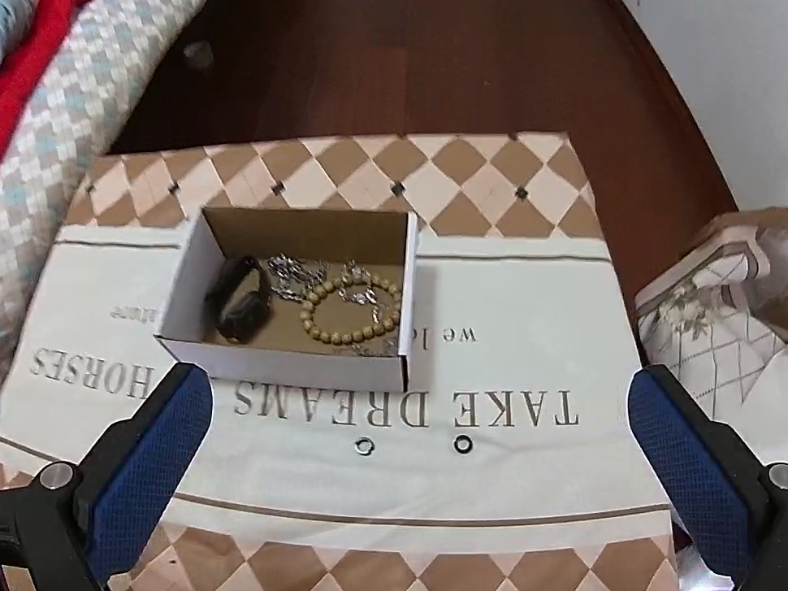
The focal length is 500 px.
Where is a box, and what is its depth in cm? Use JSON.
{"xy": [379, 241], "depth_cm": 41.2}
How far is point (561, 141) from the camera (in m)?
0.538
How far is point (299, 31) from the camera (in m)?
1.514
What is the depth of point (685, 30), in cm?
114.2
